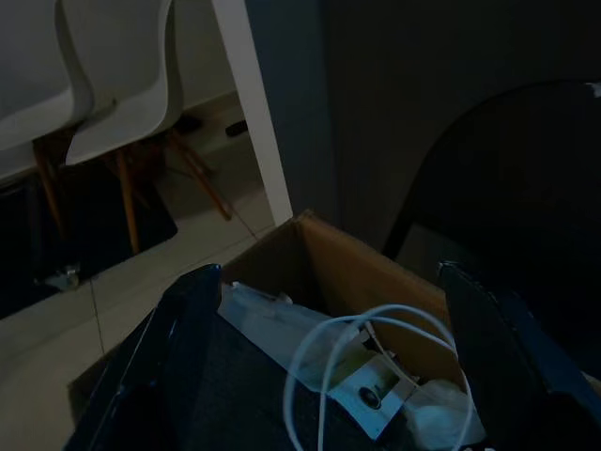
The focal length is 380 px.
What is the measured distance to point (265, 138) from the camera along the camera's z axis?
0.605 m

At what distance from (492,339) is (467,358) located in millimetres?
14

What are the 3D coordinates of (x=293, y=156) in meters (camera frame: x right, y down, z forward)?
(-0.012, -0.103, 0.605)

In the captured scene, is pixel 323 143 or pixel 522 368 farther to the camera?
pixel 323 143

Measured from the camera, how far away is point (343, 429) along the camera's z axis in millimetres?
329

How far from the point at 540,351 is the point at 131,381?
73 millimetres

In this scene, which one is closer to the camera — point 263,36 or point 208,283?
point 208,283

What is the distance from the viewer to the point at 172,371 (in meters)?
0.072

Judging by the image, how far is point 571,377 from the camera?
65 millimetres

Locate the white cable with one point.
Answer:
[329, 368]

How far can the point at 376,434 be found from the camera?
332 mm

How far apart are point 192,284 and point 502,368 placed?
0.069 metres

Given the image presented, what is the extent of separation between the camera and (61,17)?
3.446ft

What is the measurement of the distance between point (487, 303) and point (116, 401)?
0.074 m

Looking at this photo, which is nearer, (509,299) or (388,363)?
(509,299)

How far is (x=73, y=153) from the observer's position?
3.606 ft

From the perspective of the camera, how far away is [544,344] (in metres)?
0.071

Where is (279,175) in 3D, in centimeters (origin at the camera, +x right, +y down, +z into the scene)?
(-3.6, -7.6, 63.3)
